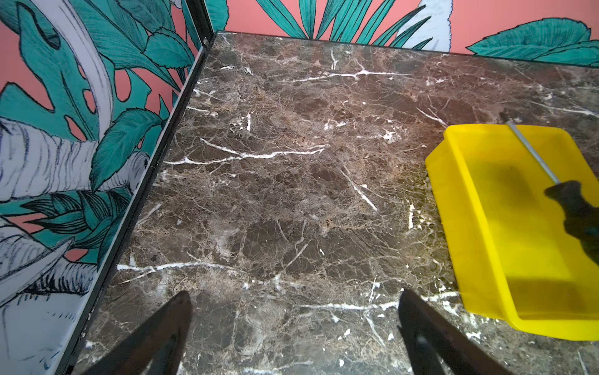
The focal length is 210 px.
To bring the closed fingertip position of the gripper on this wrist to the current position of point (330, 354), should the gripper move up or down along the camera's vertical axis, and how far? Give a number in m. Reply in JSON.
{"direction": "down", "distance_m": 0.147}

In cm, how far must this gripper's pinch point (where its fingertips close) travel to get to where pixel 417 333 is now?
5.0

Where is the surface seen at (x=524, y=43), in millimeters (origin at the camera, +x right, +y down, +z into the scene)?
(524, -296, 478)

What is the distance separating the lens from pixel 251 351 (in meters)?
0.26

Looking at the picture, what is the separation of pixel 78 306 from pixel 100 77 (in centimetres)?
31.7

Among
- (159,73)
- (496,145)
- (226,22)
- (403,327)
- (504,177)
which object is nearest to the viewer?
(403,327)

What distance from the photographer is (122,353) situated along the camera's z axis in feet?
0.20

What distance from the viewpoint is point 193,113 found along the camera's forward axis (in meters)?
0.40

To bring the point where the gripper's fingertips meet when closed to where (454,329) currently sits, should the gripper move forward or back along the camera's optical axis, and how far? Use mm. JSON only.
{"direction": "back", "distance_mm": 25}

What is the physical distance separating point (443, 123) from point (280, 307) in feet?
1.38

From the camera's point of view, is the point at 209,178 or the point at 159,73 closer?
the point at 209,178

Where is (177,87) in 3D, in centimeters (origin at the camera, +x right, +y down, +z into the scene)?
(-26.5, -20.1, 47.3)

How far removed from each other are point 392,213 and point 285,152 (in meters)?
0.20

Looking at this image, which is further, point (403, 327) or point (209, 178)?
point (209, 178)

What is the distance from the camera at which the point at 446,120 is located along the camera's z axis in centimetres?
40.5

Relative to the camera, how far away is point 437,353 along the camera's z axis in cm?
7.3

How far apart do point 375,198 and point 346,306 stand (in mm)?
155

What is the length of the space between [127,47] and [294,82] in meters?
0.29

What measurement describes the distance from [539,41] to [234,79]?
68.2 cm

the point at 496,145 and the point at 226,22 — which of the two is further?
the point at 226,22

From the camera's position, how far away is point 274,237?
31.2 centimetres

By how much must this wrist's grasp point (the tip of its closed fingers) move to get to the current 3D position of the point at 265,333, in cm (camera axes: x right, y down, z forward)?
(-3.8, 12.8, 17.0)

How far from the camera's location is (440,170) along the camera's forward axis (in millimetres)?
322

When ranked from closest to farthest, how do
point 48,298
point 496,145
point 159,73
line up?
1. point 48,298
2. point 496,145
3. point 159,73

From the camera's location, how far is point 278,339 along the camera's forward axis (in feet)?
0.86

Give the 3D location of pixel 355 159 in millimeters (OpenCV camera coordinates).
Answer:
(104, -39, 366)

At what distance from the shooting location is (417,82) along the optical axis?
17.47 inches
